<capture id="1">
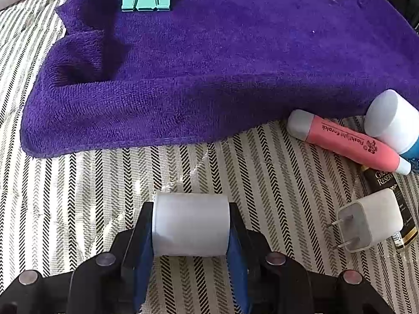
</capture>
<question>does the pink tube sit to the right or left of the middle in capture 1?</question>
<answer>right</answer>
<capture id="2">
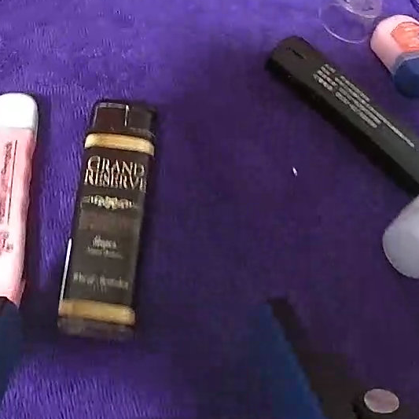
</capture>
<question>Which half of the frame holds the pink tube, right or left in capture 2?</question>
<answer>left</answer>
